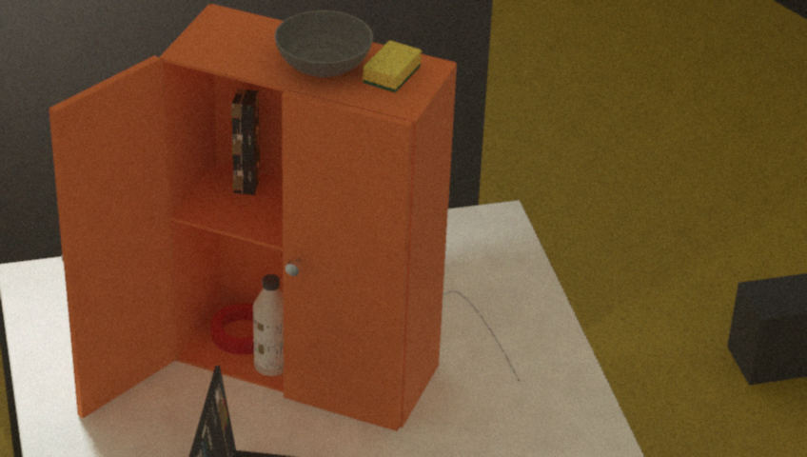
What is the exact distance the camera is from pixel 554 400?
11.245ft

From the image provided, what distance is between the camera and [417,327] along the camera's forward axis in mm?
3284

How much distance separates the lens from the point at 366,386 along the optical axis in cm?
331.3

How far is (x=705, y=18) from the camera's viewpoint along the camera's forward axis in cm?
601.3

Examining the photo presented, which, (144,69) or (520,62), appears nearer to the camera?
(144,69)

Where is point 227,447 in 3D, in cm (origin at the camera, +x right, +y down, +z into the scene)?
(-28.8, 36.0, 322.9)

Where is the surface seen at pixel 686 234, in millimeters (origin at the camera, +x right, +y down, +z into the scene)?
(741, 16, 5148)

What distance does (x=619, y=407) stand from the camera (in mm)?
3417

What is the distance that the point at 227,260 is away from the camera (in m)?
3.538

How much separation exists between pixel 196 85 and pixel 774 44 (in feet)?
10.015

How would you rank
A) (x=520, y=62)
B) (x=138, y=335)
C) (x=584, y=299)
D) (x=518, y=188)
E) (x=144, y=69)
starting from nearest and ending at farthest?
(x=144, y=69) < (x=138, y=335) < (x=584, y=299) < (x=518, y=188) < (x=520, y=62)

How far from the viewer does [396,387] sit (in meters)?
3.289

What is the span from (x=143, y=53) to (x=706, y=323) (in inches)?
68.19

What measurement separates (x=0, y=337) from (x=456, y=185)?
1017 millimetres

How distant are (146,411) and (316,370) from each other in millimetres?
304

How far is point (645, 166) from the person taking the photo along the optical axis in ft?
17.675

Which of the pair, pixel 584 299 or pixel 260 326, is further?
pixel 584 299

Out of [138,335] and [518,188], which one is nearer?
[138,335]

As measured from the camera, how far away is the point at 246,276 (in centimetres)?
354.4

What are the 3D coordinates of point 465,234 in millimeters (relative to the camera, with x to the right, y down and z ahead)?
(120, 12, 3793)

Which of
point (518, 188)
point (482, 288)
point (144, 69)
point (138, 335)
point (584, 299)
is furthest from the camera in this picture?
point (518, 188)

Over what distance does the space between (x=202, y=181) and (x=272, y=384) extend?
1.233 ft

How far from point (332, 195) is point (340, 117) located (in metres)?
0.152
